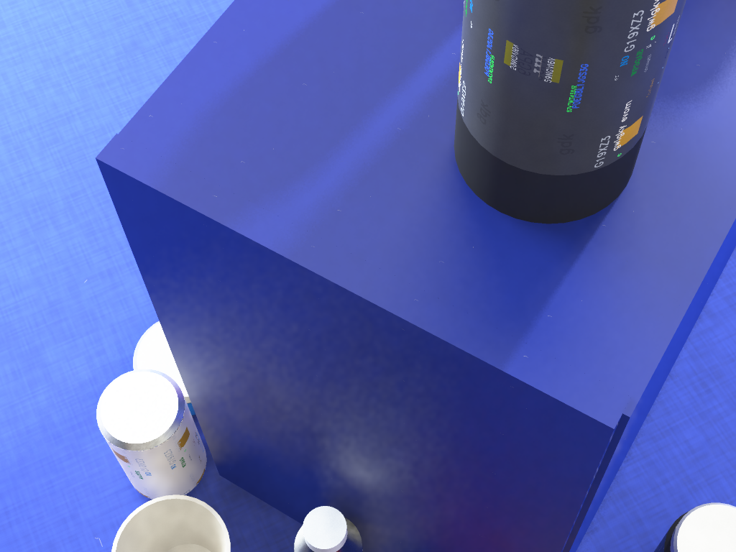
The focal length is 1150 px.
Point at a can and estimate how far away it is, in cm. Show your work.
Location: (152, 433)
Edges: (112, 451), (192, 419)
Size in the image = sqrt((192 - 112)^2 + (451 - 419)^2) = 86 px
True size ≈ 6.3 cm
Distance from the camera = focal length * true size / size in the image = 1150 * 6.3 / 86 = 84.2 cm
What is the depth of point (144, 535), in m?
0.888
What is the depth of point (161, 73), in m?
1.172
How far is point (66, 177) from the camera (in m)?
1.111
